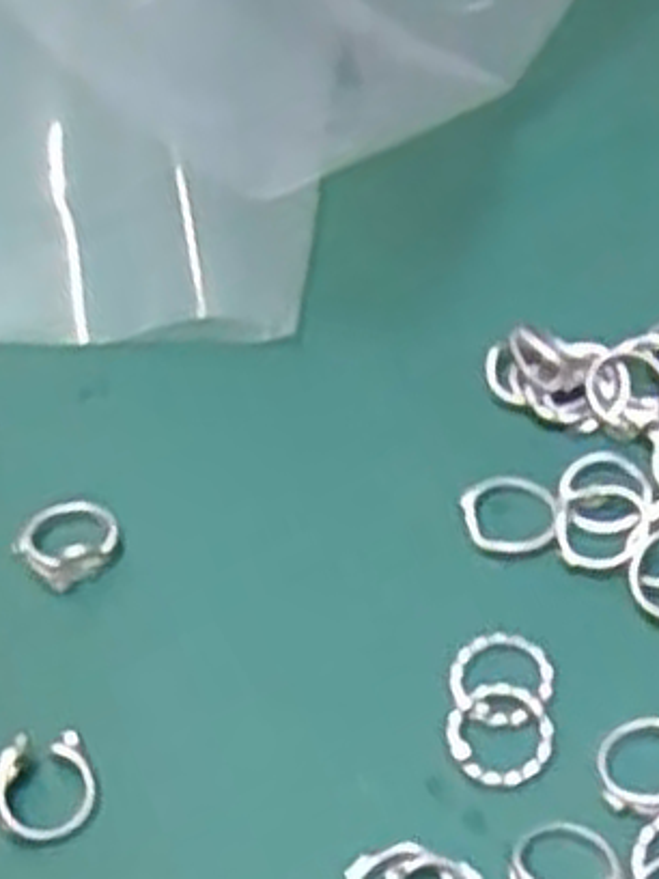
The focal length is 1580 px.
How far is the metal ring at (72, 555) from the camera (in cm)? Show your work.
Opposite edges: (31, 573), (109, 509)
Real span ≈ 2.4 cm
Span in the image = √((109 - 31)² + (573 - 509)²) = 101 px
Depth = focal length × real span / span in the image = 1580 × 2.4 / 101 = 37.5 cm
